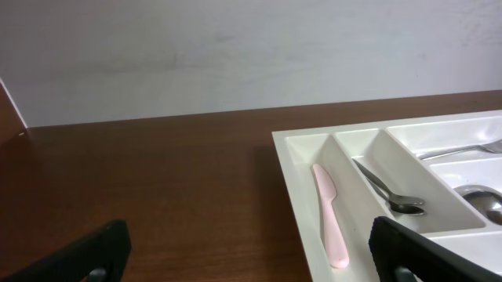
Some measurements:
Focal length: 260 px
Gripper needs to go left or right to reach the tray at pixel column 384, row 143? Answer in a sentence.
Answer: With the gripper as reference, the tray at pixel column 384, row 143 sits to the right.
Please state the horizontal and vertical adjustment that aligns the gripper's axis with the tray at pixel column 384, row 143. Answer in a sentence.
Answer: In the tool frame, pointing the fingers straight at the tray at pixel column 384, row 143 calls for a shift of 20.8 centimeters right and 10.5 centimeters down.
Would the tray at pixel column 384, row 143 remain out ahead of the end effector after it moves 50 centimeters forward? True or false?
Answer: false
